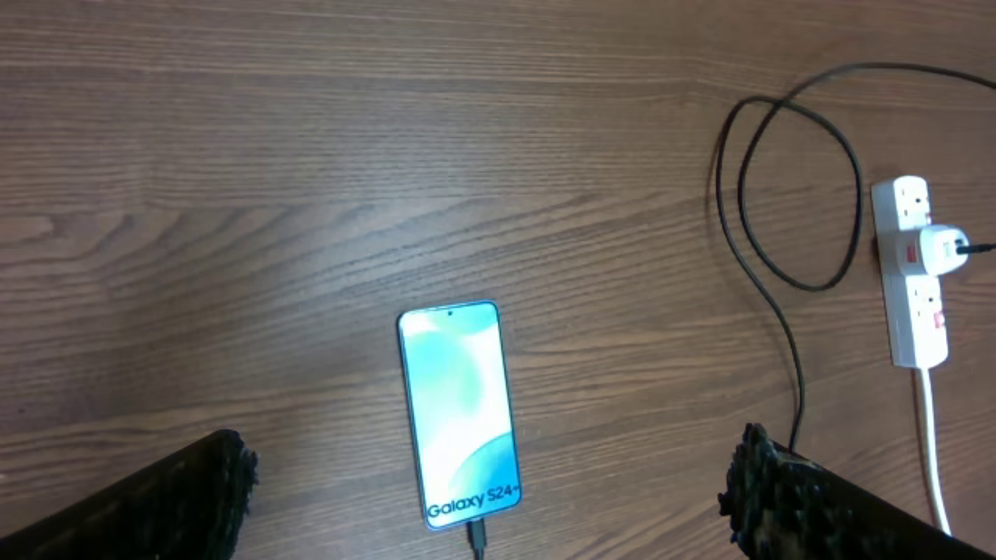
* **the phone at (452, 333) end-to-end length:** 16 cm
